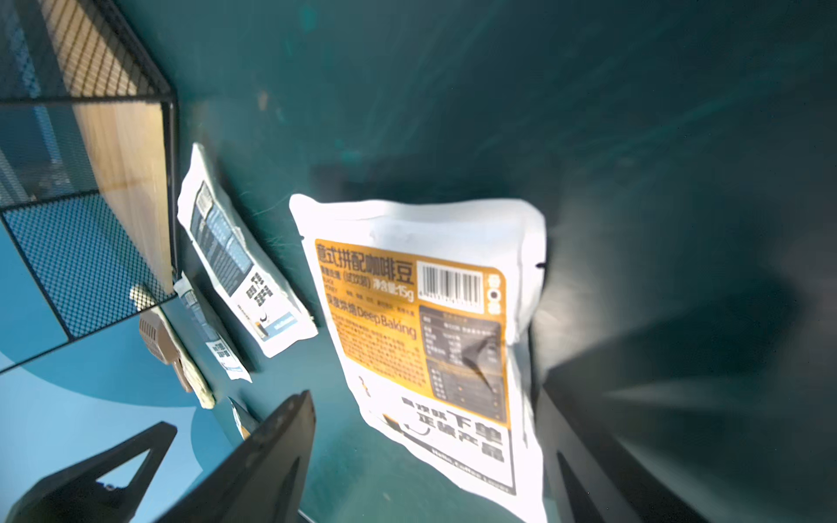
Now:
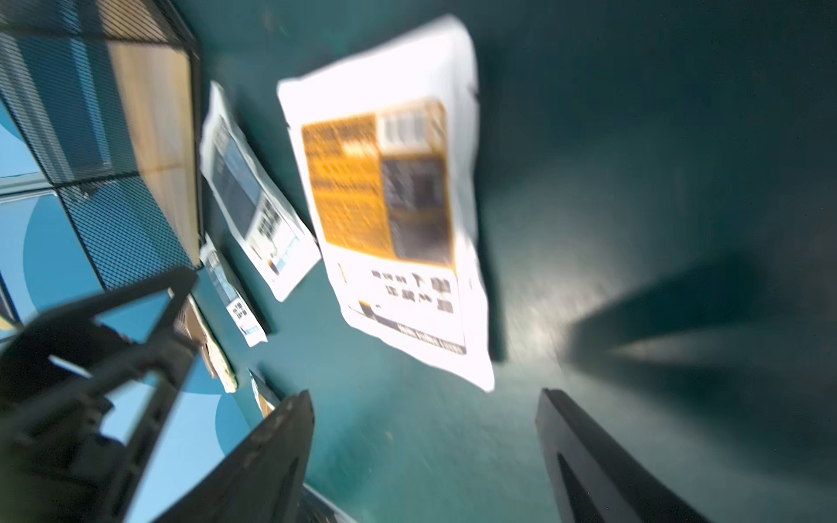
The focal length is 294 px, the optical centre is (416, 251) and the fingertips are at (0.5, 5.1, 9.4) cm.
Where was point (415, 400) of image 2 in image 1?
[417, 478]
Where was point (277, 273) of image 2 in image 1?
[267, 336]
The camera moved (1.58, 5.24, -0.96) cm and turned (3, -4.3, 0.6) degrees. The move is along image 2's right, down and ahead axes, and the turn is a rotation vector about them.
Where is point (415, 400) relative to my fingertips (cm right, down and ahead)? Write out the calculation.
Match in image 1: (417, 478)
Lens distortion: small
Corrected for the turn = (417, 478) rotated by (-3, 4.3, -0.6) degrees = (442, 504)
Disparity in y = 504 - 400 = 104 px
Pixels from centre = 504 - 251 = 253 px
Depth = (focal length × move down - pixels from centre × move ahead) / disparity = (294 × 5.24 - 253 × (-0.96)) / 104 = (1540.56 - (-242.88)) / 104 = 1783.44 / 104 = 17.1 cm
Right of the camera ≈ -0.1 cm
Down from the camera ≈ 8.1 cm
Offset = (right, down, depth) - fingertips = (-0.1, 8.1, 17.1) - (0.5, 5.1, 9.4) = (-0.6, 3.0, 7.7) cm
Would closing now pinch that exact spot? no
